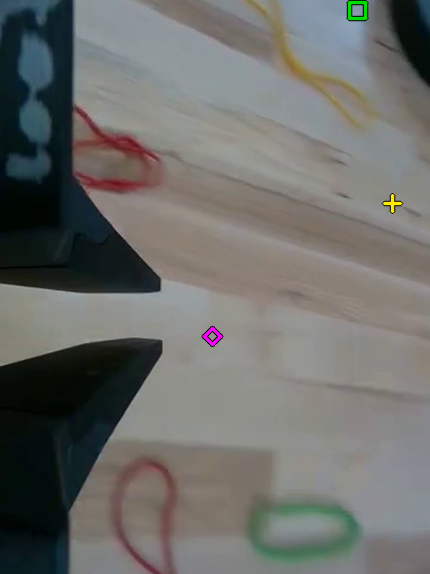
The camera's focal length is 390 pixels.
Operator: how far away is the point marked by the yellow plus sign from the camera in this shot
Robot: 314 millimetres
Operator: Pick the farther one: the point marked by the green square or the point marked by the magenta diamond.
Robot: The point marked by the green square
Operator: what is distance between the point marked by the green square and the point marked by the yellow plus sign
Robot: 179 millimetres
